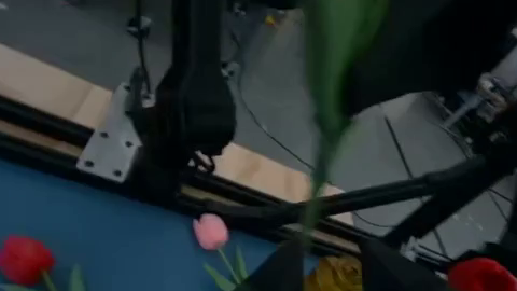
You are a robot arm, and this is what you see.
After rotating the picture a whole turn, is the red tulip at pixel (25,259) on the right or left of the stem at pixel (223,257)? left
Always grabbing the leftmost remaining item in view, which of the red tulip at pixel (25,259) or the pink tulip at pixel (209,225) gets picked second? the pink tulip
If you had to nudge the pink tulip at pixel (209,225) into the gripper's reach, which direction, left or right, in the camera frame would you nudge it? right
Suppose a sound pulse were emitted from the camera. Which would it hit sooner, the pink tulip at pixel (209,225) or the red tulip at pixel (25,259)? the red tulip
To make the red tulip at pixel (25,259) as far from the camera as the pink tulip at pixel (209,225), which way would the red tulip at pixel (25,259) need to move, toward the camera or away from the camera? away from the camera
